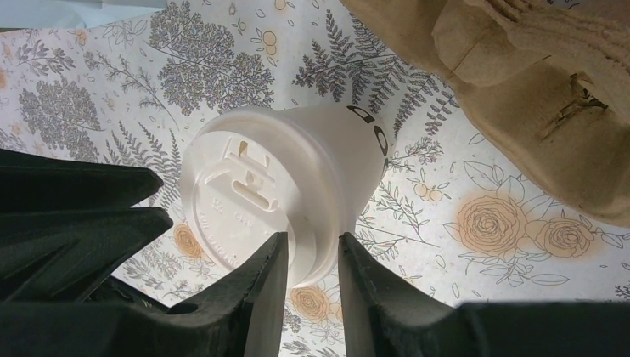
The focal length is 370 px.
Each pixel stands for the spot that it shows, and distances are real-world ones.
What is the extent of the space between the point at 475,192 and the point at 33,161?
0.232 m

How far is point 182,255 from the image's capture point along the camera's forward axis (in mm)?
397

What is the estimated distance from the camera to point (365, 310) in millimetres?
70

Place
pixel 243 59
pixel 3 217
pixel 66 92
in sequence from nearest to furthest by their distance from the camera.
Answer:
pixel 3 217 → pixel 243 59 → pixel 66 92

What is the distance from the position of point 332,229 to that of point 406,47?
0.387 feet

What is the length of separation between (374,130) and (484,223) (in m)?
0.093

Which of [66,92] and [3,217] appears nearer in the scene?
[3,217]

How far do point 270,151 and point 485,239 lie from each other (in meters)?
0.169

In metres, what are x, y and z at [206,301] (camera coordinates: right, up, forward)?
(-0.023, -0.026, 0.077)

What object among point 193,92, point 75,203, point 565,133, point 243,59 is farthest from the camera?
point 193,92

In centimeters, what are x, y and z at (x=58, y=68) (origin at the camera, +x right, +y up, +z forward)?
(-27.4, 11.7, 39.1)

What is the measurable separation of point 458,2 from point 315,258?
11.8cm

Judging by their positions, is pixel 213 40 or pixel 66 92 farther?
pixel 66 92

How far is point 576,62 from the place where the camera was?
114 mm

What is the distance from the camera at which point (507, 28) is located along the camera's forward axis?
0.129m

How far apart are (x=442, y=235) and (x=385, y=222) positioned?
4.1 cm

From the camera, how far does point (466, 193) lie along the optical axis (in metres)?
0.235

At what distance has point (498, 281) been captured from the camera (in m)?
0.243

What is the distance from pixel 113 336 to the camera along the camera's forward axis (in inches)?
1.25

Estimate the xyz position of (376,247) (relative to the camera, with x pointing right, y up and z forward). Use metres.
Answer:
(0.047, -0.053, 0.279)

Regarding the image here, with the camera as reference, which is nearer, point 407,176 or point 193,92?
point 407,176

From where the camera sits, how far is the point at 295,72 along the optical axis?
0.865ft

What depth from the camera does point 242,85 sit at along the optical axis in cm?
28.8
